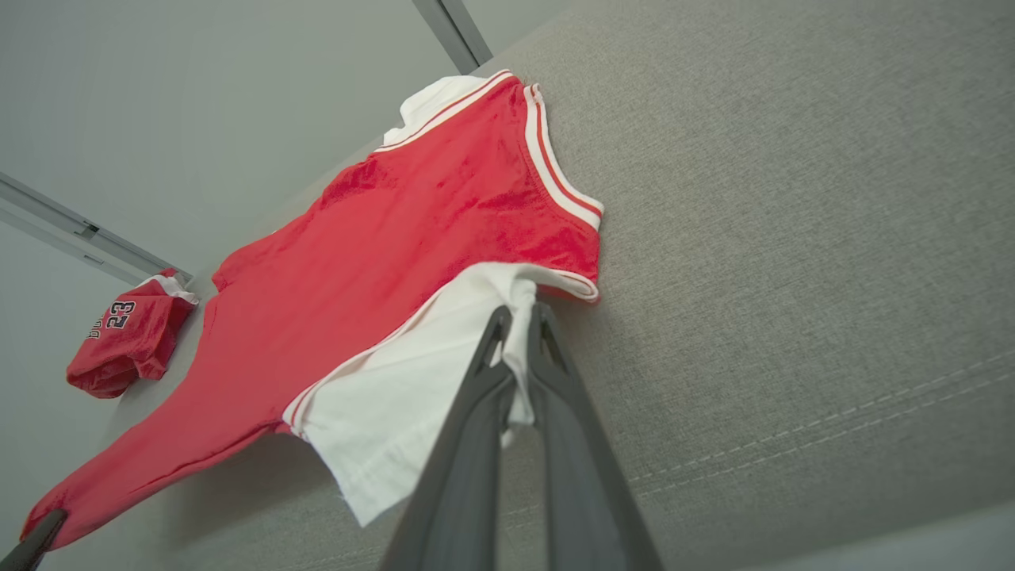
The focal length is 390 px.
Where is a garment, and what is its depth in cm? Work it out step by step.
Pixel: (128, 346)
Edges: (103, 315), (170, 356)
Span in pixels = √((170 − 103)² + (356 − 315)²) = 79 px
Actual span ≈ 9.0 cm
Depth = focal length × actual span / span in pixels = 390 × 9.0 / 79 = 44.4 cm
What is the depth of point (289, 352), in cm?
31.1
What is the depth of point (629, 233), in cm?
21.6
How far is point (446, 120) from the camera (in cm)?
37.2
